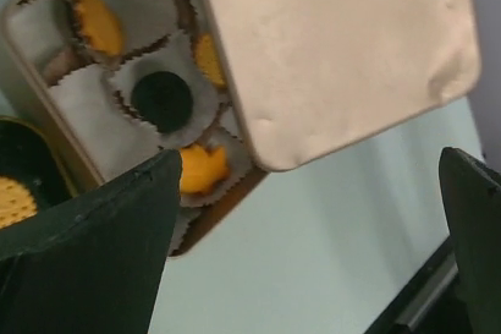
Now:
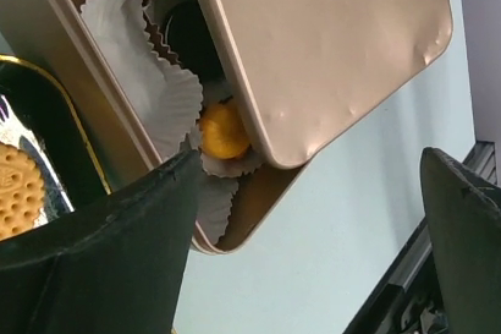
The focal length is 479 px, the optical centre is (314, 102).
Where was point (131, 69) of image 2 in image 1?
[104, 124]
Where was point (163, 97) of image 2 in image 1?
[130, 144]
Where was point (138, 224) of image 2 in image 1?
on the gripper
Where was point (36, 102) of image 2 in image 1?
[31, 149]
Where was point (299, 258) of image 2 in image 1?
[279, 287]
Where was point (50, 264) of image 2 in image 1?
on the gripper
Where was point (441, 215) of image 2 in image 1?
on the gripper
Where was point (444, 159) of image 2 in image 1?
on the gripper
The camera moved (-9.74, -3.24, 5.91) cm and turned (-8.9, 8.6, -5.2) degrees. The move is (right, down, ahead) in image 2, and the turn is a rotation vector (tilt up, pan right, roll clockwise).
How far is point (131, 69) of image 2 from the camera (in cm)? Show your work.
Same point in image 1: (104, 124)
Lens distortion: small
Without the rotation = (104, 124) rotated by (8.9, -8.6, 5.2) degrees = (11, 24)
Disparity in x = 11 - 131 = -120 px
Pixels from centre = 11 - 314 = -303 px
Depth = (focal length * move right - pixels from centre * move ahead) / disparity = (479 * (-9.74) - (-303) * 5.91) / (-120) = (-4665.46 - (-1790.73)) / (-120) = -2874.73 / (-120) = 24.0 cm
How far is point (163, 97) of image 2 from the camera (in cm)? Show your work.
Same point in image 1: (130, 144)
Lens distortion: small
Without the rotation = (130, 144) rotated by (8.9, -8.6, 5.2) degrees = (42, 48)
Disparity in x = 42 - 163 = -121 px
Pixels from centre = 42 - 314 = -272 px
Depth = (focal length * move right - pixels from centre * move ahead) / disparity = (479 * (-9.74) - (-272) * 5.91) / (-121) = (-4665.46 - (-1607.52)) / (-121) = -3057.94 / (-121) = 25.3 cm
